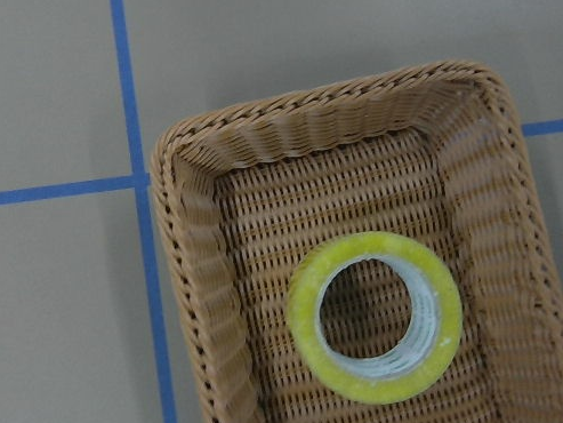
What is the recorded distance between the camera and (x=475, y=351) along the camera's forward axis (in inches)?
15.93

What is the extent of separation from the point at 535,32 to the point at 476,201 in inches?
6.30

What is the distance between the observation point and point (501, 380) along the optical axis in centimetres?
39.7

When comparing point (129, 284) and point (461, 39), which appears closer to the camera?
point (129, 284)

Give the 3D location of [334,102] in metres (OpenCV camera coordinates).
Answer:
(0.035, -0.072, 0.351)

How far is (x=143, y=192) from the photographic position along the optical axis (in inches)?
15.97

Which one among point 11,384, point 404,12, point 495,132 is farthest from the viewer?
point 404,12

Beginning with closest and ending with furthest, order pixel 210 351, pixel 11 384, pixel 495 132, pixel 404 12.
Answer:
1. pixel 210 351
2. pixel 495 132
3. pixel 11 384
4. pixel 404 12

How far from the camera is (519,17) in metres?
0.437

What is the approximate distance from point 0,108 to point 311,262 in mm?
268

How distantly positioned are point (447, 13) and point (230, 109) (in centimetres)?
21.0

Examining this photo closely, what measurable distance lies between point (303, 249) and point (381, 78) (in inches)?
5.31

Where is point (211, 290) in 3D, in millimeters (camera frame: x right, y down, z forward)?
(-48, 55, 366)

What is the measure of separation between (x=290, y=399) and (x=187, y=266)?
13.4cm

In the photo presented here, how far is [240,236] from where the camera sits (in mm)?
397

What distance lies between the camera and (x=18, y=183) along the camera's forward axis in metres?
0.398

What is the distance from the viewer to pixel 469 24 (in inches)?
17.04

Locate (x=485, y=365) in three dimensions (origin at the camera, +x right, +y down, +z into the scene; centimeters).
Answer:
(15.3, 11.5, 40.8)

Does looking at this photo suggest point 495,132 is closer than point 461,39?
Yes

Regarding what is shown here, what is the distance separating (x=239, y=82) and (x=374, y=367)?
9.24 inches

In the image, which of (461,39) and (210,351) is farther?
(461,39)

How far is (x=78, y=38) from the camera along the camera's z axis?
40.7cm

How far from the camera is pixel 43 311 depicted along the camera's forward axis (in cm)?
39.5
